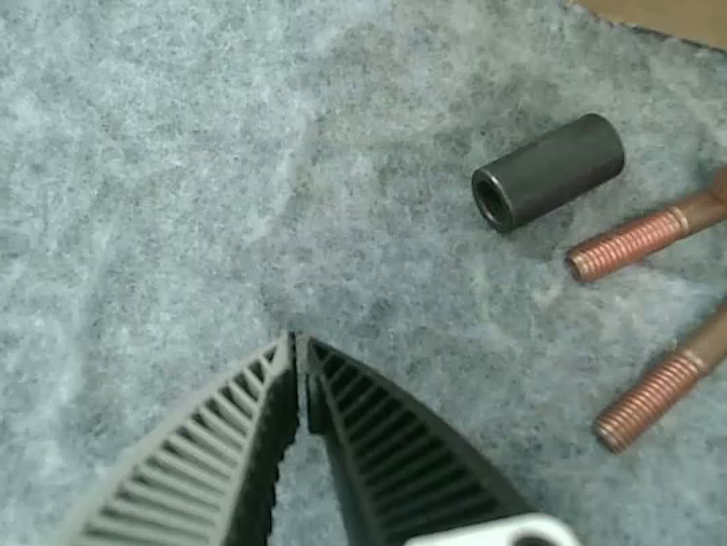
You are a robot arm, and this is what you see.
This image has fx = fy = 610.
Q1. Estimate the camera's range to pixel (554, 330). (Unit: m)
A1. 0.153 metres

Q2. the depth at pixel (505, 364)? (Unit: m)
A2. 0.150 metres

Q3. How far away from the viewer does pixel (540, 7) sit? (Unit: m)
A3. 0.175 metres

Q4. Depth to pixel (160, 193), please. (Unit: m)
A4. 0.156 metres

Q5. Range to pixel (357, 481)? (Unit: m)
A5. 0.089 metres

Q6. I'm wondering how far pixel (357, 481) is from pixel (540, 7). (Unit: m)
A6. 0.145 metres

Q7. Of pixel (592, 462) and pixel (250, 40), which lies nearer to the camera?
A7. Pixel (592, 462)

